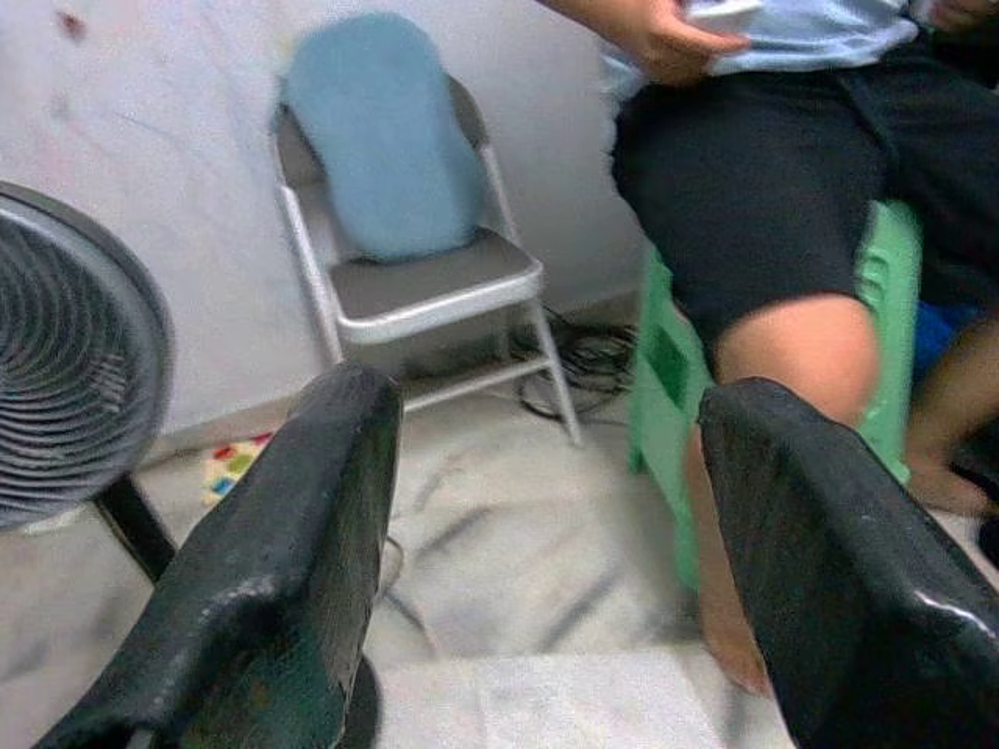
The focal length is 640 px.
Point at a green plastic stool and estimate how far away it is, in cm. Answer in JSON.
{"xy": [671, 370], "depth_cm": 93.3}
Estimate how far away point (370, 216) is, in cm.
116.2
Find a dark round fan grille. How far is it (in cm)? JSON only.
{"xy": [85, 342], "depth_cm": 45.4}
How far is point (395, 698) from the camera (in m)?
0.90
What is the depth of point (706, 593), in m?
0.85
